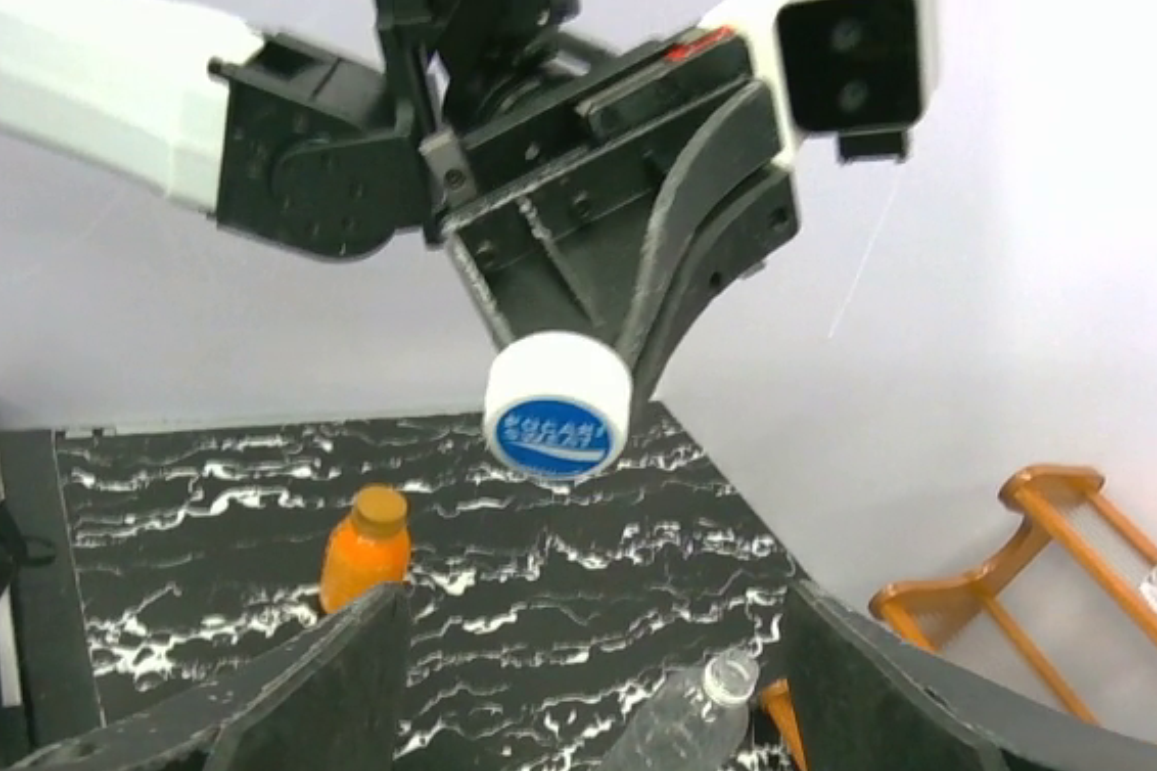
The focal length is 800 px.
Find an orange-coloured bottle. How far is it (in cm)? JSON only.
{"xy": [371, 542], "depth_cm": 60.8}
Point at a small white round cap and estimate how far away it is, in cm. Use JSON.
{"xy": [557, 416], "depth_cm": 16.2}
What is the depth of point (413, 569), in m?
0.729
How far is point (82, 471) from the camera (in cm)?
68.2
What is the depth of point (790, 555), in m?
0.946
